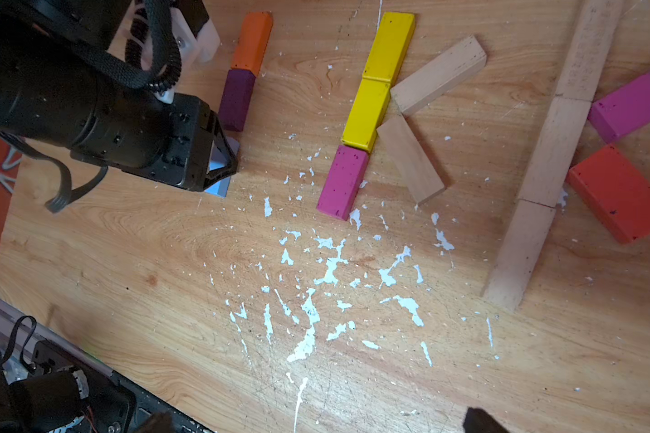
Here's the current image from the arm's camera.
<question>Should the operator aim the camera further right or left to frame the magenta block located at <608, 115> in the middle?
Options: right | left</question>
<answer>right</answer>
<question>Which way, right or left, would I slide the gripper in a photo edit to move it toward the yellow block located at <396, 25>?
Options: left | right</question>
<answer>right</answer>
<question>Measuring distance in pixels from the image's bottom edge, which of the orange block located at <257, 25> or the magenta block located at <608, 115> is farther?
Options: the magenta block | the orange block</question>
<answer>the orange block</answer>
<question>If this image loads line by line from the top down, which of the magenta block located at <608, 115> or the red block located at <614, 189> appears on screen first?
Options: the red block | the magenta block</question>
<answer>the magenta block</answer>
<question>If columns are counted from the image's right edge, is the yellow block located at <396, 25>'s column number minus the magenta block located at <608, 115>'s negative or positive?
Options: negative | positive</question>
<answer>positive</answer>
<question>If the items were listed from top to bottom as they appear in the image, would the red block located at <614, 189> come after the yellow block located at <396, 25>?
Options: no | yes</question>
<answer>yes</answer>
